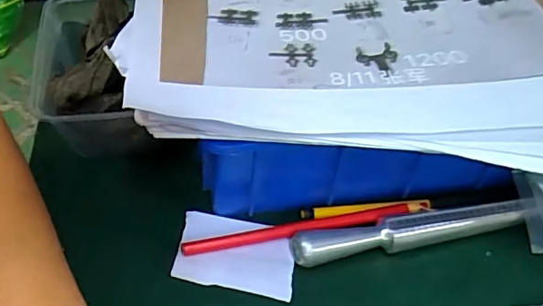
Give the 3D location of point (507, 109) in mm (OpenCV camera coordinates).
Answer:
(126, -24, 301)

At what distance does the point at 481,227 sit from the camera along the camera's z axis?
0.361 m

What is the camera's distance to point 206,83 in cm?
29.5

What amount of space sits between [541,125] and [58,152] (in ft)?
1.057

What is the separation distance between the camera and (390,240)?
1.130ft

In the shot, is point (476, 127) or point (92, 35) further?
point (92, 35)

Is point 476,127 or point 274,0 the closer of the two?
point 476,127

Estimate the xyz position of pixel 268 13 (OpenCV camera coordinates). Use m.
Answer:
(-0.003, -0.097, 0.359)

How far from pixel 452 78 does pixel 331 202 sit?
11.2 centimetres

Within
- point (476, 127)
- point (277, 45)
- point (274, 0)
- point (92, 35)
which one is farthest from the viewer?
point (92, 35)

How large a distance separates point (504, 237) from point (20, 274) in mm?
304

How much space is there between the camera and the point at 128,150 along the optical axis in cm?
38.5

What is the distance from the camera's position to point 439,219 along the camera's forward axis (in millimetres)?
349

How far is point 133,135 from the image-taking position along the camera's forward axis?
366 mm

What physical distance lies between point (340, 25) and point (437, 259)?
0.166 m

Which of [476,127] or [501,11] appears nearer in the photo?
[476,127]

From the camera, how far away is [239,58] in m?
0.315

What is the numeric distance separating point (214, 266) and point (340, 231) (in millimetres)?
84

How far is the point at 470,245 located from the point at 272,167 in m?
0.139

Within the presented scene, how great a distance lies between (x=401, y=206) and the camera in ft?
1.178

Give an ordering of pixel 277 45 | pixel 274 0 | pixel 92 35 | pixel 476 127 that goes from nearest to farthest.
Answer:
pixel 476 127 < pixel 277 45 < pixel 274 0 < pixel 92 35

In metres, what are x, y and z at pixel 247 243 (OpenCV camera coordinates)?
(-0.017, 0.060, 0.338)

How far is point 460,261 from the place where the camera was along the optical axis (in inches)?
13.88
